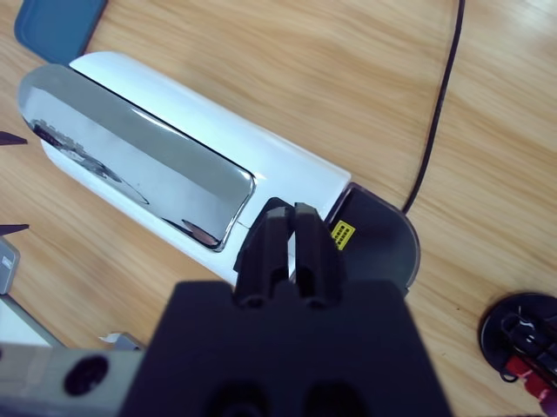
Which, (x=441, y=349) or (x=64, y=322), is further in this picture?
(x=64, y=322)

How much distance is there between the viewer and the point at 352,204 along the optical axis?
0.179m

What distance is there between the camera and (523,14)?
280 mm

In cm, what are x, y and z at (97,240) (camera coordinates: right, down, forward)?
(-31.1, 3.3, 42.7)

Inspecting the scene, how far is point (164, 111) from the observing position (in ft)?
0.510

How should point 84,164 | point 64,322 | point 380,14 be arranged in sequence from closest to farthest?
1. point 84,164
2. point 380,14
3. point 64,322

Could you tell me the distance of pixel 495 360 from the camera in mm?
309

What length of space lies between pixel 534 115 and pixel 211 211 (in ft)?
1.239

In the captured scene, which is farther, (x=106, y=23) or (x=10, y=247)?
(x=10, y=247)

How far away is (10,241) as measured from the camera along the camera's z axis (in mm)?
470

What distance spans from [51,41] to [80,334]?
50.5 cm

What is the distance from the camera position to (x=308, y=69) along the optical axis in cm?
33.6

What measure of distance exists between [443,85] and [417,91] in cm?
2.9

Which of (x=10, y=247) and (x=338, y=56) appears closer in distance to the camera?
(x=338, y=56)

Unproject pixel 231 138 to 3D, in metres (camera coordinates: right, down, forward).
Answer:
(-0.033, -0.049, 0.154)

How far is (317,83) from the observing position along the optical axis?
1.101ft

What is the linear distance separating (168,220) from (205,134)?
0.182ft

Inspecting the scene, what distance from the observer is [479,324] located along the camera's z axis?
32.1 centimetres

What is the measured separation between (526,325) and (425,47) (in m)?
0.353

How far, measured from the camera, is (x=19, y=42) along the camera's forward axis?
16.64 inches

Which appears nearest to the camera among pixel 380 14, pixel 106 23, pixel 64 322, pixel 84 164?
pixel 84 164

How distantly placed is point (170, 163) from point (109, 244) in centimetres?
36.3

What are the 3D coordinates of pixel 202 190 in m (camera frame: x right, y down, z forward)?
(-0.046, -0.017, 0.143)
